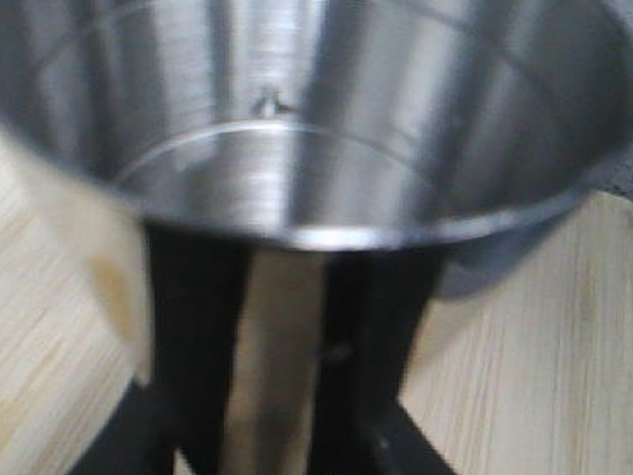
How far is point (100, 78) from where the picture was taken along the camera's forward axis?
3.97 inches

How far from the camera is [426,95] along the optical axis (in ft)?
0.370

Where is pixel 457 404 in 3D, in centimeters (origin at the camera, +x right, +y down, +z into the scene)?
(3.3, 3.9, 20.3)

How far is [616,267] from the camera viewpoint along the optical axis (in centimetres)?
25.1

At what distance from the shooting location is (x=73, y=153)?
9.7cm

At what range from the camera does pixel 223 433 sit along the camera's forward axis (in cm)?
8.8

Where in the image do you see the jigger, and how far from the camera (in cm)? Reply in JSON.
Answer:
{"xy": [294, 73], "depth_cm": 11.7}

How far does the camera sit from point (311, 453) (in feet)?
0.308

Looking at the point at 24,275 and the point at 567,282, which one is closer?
the point at 24,275

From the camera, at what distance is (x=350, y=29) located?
113 mm

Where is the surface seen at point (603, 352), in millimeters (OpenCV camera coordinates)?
(73, 29, 224)

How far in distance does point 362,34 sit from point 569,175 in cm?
3.7

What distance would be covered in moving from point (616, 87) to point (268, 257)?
0.047 metres

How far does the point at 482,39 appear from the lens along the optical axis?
0.105 metres

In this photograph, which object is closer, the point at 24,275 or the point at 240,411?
the point at 240,411

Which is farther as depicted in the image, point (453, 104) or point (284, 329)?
point (453, 104)

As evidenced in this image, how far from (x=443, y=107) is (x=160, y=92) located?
0.124ft

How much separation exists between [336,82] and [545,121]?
0.031 m
